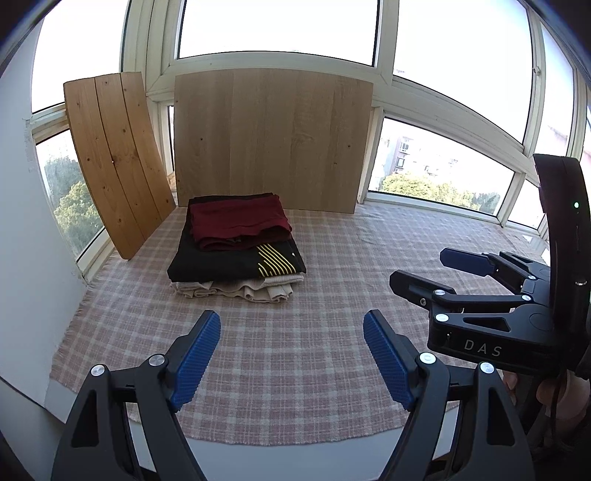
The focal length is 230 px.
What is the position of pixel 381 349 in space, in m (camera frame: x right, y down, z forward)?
(0.041, 0.045, 0.090)

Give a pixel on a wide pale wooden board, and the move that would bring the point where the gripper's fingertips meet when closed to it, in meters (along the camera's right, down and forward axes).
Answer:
[270,141], offset (-0.058, -0.322, 0.424)

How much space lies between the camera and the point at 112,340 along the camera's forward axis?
0.280 meters

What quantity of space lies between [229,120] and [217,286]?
42.7 cm

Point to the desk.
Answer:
[332,450]

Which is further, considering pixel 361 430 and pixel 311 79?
pixel 311 79

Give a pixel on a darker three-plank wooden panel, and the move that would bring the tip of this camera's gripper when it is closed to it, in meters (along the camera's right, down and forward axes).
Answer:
[115,163], offset (-0.397, -0.227, 0.235)

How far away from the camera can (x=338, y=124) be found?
1.750 feet

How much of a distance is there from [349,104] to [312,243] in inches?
15.25

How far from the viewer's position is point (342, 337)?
1.140 ft

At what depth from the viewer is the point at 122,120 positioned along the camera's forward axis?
1.172ft

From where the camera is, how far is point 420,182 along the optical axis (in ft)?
2.466

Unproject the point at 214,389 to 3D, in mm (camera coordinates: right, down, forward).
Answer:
(-109, 196, 261)

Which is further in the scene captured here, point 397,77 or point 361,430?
point 397,77

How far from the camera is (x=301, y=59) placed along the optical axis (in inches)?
17.56

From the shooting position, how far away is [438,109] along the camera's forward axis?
20.09 inches

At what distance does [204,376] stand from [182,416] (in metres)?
0.074

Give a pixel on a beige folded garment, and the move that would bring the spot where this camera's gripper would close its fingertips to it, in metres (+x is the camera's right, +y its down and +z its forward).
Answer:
(240, 291), offset (-0.092, 0.040, 0.264)

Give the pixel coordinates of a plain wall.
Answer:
(22, 259)

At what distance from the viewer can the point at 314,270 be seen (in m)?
0.467

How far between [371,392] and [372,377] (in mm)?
25

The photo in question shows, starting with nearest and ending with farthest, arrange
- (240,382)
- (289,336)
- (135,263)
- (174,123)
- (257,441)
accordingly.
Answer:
(257,441), (240,382), (289,336), (135,263), (174,123)

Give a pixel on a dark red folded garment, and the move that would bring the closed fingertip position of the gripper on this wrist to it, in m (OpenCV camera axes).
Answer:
(238, 222), offset (-0.109, -0.090, 0.326)
